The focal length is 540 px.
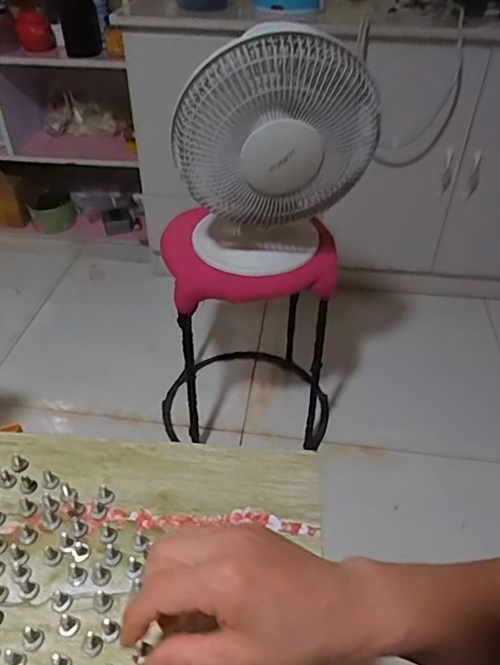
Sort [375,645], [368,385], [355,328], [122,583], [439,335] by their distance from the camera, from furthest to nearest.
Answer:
[355,328]
[439,335]
[368,385]
[122,583]
[375,645]

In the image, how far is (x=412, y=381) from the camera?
1254 millimetres

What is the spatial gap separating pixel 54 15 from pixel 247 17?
46.5 centimetres

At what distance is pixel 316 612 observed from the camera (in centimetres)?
26.5

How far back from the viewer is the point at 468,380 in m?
1.282

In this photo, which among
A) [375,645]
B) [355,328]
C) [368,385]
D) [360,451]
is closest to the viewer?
[375,645]

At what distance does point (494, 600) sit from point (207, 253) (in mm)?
631

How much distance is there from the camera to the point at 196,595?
0.863 ft

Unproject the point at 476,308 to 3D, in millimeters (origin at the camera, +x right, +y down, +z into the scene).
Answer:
(626, -68, 1483)

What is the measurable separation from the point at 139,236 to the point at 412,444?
959 millimetres

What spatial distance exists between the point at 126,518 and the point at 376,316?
4.041ft

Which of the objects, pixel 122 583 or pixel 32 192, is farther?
pixel 32 192

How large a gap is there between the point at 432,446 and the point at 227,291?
24.99 inches

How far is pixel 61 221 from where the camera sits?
5.292ft

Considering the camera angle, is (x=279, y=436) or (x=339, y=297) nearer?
(x=279, y=436)

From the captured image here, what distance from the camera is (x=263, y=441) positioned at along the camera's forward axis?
3.554ft

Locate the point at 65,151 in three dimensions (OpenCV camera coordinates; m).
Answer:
(-0.544, -0.535, 1.584)

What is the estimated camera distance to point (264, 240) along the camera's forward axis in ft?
2.782

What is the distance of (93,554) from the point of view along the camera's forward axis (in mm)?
362

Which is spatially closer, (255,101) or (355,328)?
(255,101)

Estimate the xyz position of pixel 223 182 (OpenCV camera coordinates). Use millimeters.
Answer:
(-34, -195, 697)

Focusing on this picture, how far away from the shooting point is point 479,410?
1.218 metres

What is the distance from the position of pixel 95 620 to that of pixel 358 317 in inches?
49.64
